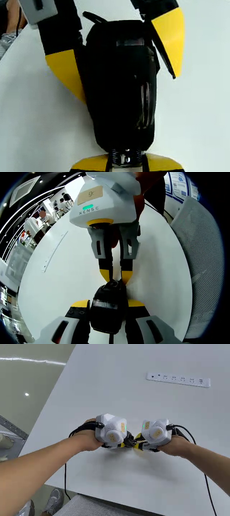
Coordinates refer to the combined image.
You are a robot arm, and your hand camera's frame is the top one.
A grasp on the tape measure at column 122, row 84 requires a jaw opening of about 47mm.
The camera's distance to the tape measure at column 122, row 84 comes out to 91mm.
